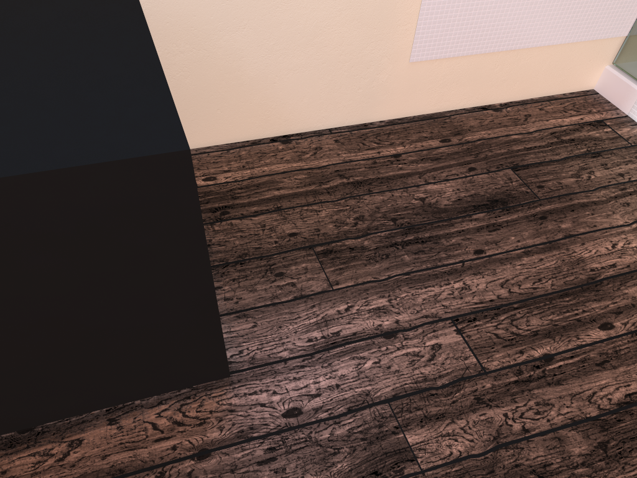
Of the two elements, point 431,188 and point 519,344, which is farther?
point 431,188

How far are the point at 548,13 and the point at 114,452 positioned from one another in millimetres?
2248

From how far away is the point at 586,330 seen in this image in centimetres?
167

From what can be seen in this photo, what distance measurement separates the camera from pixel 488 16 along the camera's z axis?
216 cm

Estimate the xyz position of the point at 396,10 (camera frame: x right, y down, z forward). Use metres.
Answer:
(0.29, -0.92, 2.02)

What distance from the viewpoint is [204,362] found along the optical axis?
1.40 m

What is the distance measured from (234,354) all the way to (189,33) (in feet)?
3.54

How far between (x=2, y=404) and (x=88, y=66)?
786 mm

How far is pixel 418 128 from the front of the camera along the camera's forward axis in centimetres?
237

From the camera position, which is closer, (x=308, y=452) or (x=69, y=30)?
(x=69, y=30)

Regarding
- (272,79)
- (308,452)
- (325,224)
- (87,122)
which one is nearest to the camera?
(87,122)

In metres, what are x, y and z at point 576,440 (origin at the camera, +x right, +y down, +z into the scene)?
(0.67, 0.47, 1.44)

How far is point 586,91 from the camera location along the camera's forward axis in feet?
8.73

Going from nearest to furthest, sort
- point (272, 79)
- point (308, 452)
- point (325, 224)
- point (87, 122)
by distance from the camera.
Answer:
1. point (87, 122)
2. point (308, 452)
3. point (325, 224)
4. point (272, 79)

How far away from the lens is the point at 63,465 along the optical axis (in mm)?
1334

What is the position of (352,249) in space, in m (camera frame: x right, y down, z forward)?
(0.11, -0.04, 1.85)

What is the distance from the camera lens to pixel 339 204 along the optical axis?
2006 mm

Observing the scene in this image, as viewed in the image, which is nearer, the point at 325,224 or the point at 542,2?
the point at 325,224

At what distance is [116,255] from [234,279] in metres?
0.76

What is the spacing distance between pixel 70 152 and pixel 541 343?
53.7 inches

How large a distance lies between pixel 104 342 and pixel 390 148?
1460 millimetres

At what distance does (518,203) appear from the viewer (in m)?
2.05

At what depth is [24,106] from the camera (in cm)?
92
